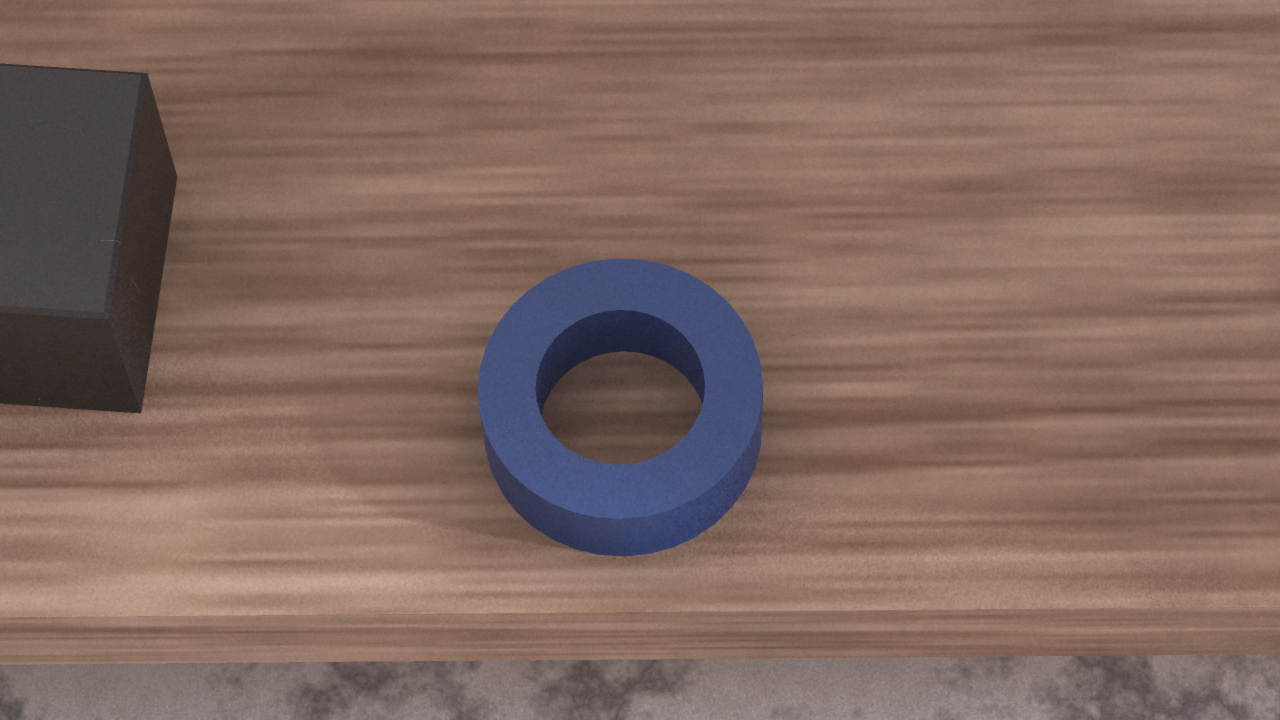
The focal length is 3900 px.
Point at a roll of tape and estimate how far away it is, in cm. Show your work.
Pixel: (600, 325)
Edge pixels: (607, 259), (636, 554)
Size in the image = √((636 − 607)² + (554 − 259)²) = 296 px
Actual size ≈ 5.7 cm
Depth = focal length × actual size ÷ size in the image = 3900 × 5.7 ÷ 296 = 75.1 cm
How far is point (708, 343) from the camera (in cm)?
73.8
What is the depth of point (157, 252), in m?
0.760
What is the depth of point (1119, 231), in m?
0.767
